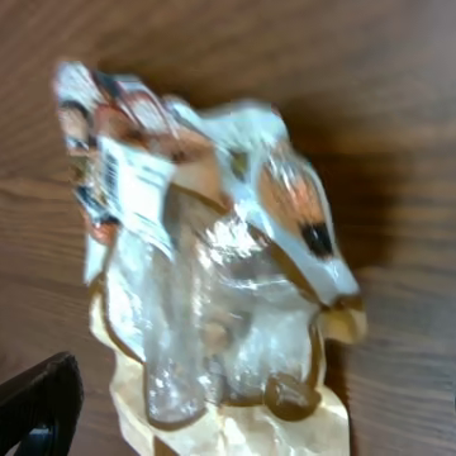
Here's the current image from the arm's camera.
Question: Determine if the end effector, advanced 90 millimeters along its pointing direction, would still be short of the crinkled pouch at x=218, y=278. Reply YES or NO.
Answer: NO

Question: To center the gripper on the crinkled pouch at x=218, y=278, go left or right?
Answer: left

